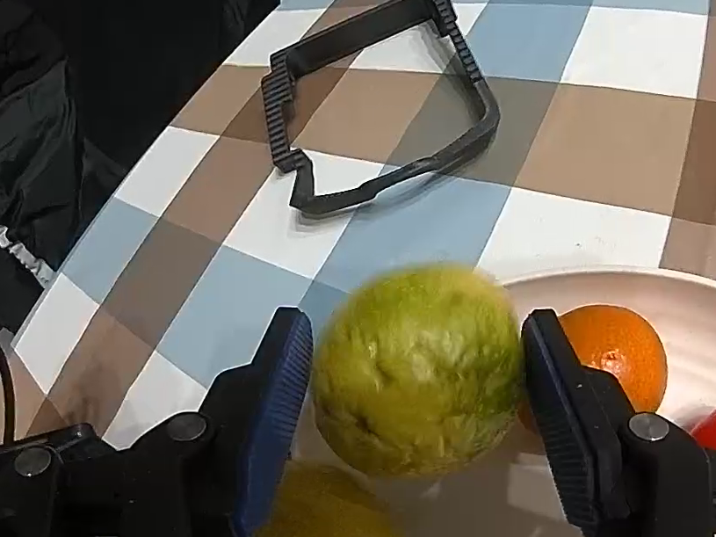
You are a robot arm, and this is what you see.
**Question:** Jaw opening for the green fruit at (416, 368)? Answer in a sentence.
**Answer:** The span of the green fruit at (416, 368) from edge to edge is 1.7 inches.

